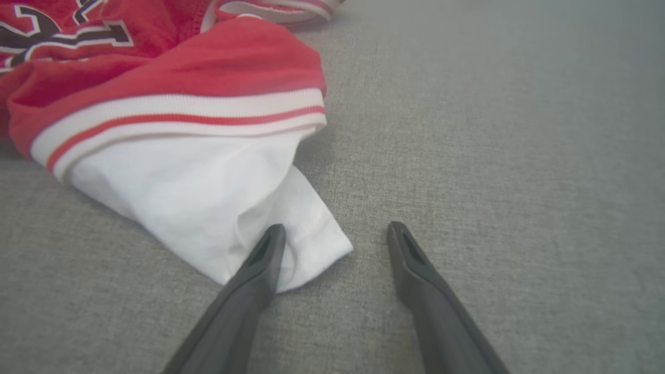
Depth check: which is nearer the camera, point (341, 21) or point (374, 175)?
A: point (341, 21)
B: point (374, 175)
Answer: B
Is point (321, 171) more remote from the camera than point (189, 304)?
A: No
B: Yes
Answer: B
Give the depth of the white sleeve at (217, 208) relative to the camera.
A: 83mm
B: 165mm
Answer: A
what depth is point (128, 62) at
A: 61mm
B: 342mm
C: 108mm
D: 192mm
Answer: C
